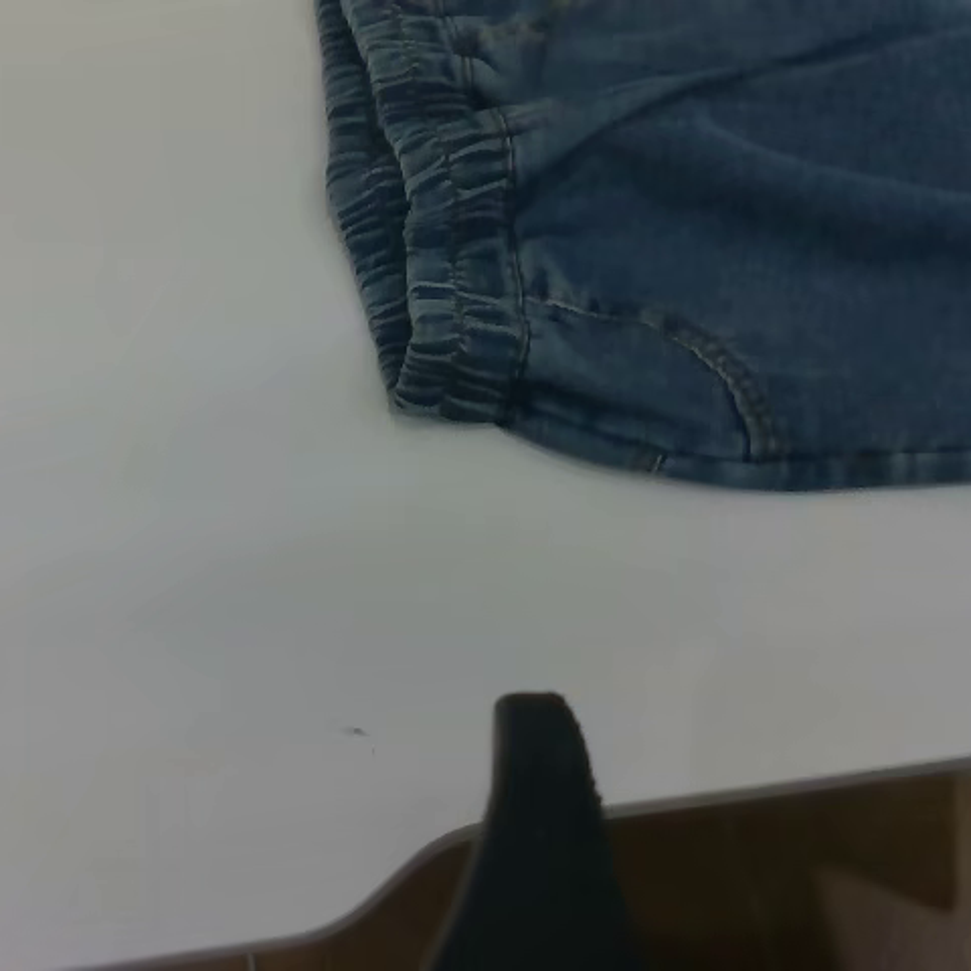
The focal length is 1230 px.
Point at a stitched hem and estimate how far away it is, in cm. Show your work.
Location: (419, 166)
Endpoints: (334, 216), (509, 203)
Apparent size = √((509 − 334)² + (216 − 203)²) = 175 px
Real size ≈ 6.9 cm
Depth = focal length × real size / apparent size = 1230 × 6.9 / 175 = 48.5 cm
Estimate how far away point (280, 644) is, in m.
0.397
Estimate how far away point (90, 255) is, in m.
0.485
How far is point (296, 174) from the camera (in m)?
0.503
